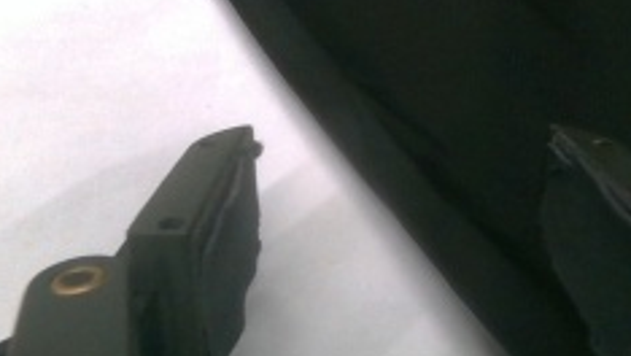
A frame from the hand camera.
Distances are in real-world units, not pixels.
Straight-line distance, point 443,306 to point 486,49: 3 inches.
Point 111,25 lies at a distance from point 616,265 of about 4 inches.
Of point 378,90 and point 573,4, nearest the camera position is point 378,90.
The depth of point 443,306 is 4 inches.
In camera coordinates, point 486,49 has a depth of 5 inches.
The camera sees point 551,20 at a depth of 6 inches.
